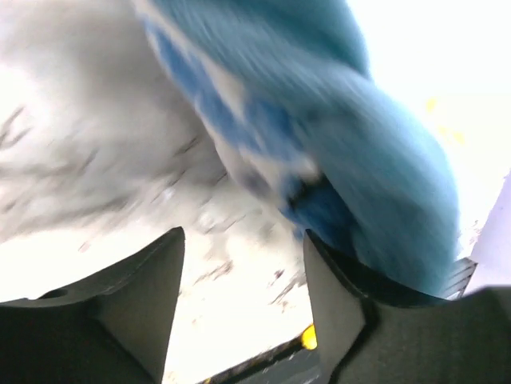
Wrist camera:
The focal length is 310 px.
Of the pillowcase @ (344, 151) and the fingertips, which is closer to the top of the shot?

The pillowcase @ (344, 151) is nearer the top of the shot than the fingertips.

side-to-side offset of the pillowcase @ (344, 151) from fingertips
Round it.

The lateral shift required before the jaws line up with the pillowcase @ (344, 151) is 3 centimeters right.

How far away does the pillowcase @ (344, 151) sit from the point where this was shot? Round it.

The camera depth at the pillowcase @ (344, 151) is 10 centimeters.

